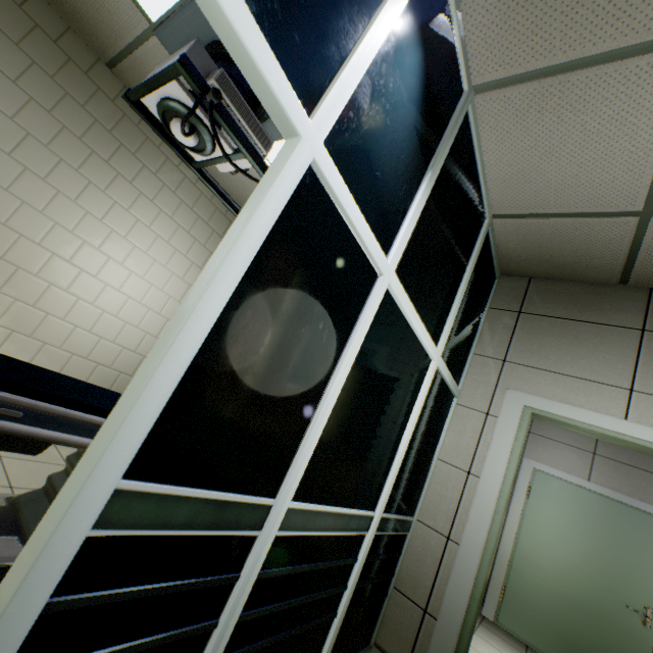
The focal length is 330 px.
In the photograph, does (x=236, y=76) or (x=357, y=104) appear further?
(x=236, y=76)

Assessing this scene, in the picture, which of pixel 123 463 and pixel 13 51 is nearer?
pixel 123 463

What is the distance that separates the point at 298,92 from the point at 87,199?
10.1 feet

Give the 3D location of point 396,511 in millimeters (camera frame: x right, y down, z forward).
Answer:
(483, 1279, 2256)

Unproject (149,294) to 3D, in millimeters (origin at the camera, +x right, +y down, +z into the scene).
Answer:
(-1994, -362, 3678)

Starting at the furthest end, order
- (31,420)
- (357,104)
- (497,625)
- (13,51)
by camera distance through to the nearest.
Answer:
(497,625), (13,51), (31,420), (357,104)

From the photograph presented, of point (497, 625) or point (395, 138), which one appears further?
point (497, 625)

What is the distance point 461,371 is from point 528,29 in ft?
7.39

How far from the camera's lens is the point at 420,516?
256 centimetres

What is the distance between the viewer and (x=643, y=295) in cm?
254

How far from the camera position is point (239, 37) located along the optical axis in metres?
0.77

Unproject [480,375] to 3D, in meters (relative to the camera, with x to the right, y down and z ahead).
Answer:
(1.34, 0.43, 2.84)

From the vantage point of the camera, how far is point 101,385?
11.4ft

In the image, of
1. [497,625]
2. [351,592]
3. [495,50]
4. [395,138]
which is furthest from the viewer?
[497,625]

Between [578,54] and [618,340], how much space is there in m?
1.97

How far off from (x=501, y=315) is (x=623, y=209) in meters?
1.16

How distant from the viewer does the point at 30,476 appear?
8.15 ft

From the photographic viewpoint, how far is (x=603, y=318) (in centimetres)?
259

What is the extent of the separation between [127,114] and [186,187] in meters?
0.81

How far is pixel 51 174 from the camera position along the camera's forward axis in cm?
286

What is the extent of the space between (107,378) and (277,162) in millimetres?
3523

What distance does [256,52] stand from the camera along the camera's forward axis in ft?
2.65

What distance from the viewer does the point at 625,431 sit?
2195mm
